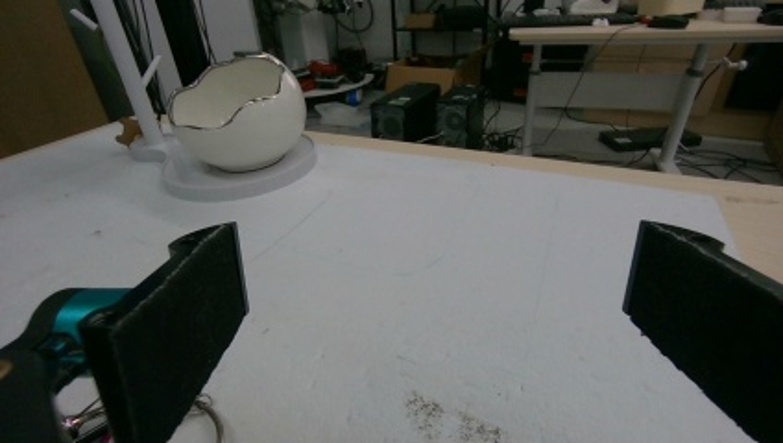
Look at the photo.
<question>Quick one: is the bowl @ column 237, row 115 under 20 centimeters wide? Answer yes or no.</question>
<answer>Yes</answer>
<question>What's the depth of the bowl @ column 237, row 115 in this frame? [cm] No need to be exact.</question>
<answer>36 centimeters</answer>
